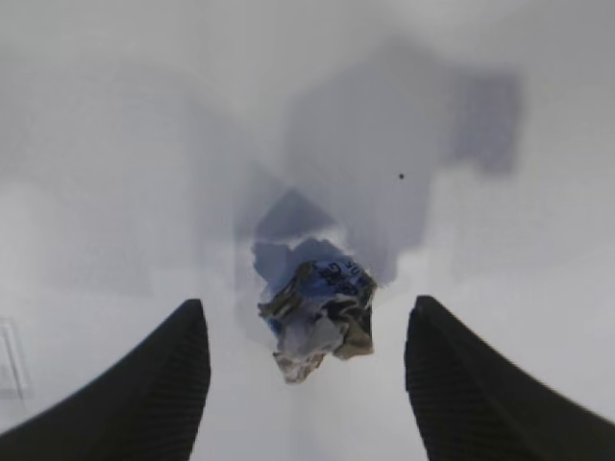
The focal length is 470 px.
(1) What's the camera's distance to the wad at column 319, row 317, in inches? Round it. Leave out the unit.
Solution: 5
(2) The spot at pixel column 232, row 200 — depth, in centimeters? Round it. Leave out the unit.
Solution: 13
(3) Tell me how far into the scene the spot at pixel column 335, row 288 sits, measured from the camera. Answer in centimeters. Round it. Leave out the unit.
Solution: 13
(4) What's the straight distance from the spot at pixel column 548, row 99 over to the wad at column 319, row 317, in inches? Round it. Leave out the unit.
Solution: 3
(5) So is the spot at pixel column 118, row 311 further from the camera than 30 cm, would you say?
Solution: Nope.
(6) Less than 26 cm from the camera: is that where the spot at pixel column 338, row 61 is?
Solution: Yep.
